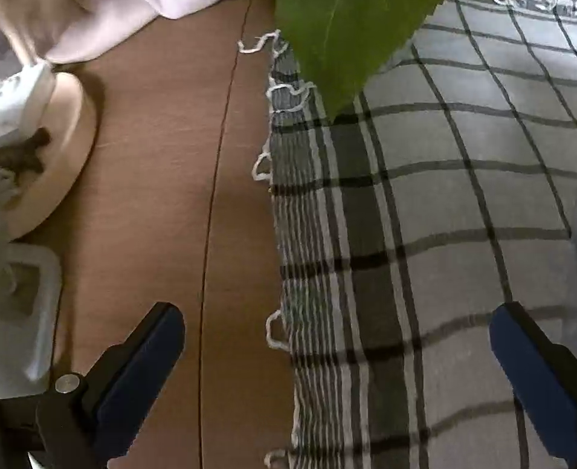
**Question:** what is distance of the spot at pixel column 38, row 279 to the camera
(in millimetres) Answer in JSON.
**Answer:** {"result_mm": 241}

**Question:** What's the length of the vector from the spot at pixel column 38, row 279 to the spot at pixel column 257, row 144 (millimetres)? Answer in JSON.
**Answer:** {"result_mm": 203}

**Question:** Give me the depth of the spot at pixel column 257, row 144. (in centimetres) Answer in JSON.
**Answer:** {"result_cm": 26.4}

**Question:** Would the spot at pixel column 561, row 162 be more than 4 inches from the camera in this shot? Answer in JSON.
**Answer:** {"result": true}

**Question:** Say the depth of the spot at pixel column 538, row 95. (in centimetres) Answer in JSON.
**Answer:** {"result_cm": 24.0}

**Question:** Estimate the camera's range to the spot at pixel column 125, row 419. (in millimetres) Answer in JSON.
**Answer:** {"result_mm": 77}

